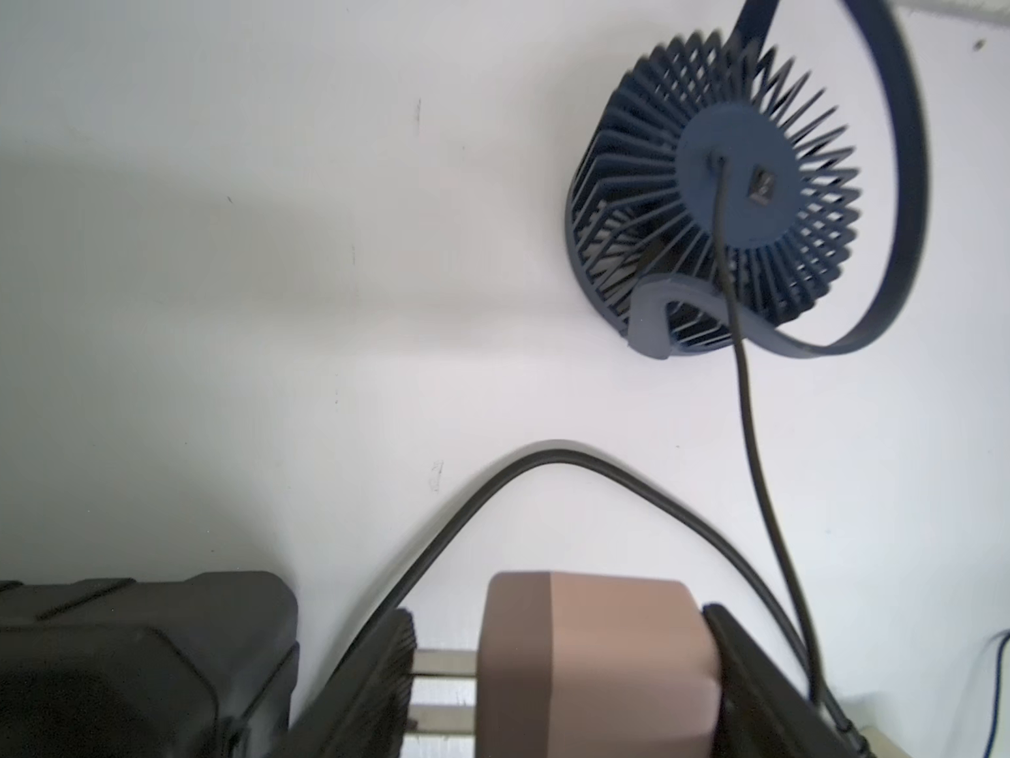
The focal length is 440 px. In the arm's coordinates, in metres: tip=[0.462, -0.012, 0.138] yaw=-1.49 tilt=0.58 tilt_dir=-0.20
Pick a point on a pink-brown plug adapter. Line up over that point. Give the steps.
Pink-brown plug adapter: pixel (596, 678)
Going straight down, the gripper lands at: (557, 630)
Error right in the image ≈ 0.001 m
Error up in the image ≈ 0.005 m (measured parallel to the ground, though from here the point appears below the landing spot)
Image right, in the arm's axes = (cos(yaw), sin(yaw)) = (cos(-1.49), sin(-1.49)) = (0.081, -0.997)
Image up, in the arm's axes = (-sin(yaw), cos(yaw)) = (0.997, 0.081)
Move = error right × image right + error up × image up = 0.001 × (0.081, -0.997) + 0.005 × (0.997, 0.081) = (0.005, -0.001) m
Target = tip + move = (0.462, -0.012) + (0.005, -0.001) = (0.467, -0.013) m
Distance to move = √(0.005² + (-0.001)²) = 0.005 m
Lined up to begin with (within 0.02 m)? 0.005 < 0.02, so yes
